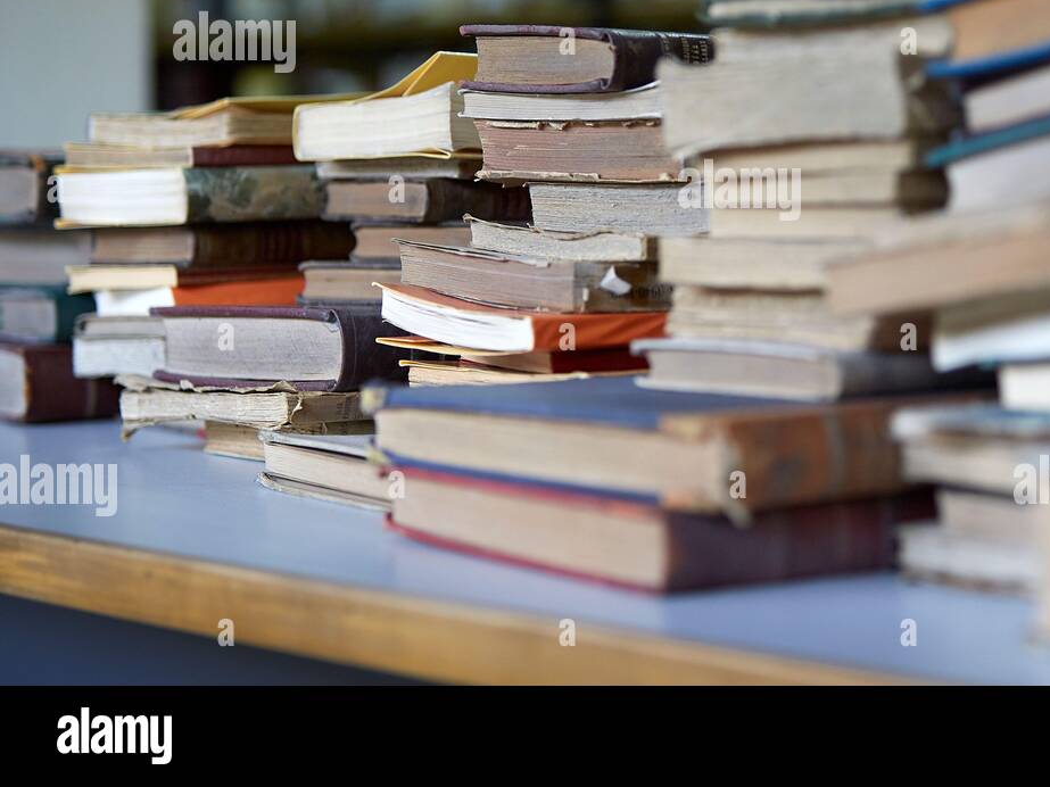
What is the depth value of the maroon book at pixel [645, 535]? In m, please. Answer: It's about 1.37 meters away.
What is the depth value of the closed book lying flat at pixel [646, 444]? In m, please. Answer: It's about 1.37 meters away.
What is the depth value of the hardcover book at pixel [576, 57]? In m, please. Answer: It's about 1.68 meters away.
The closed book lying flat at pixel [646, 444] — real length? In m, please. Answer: I'd put the closed book lying flat at pixel [646, 444] at 0.27 meters.
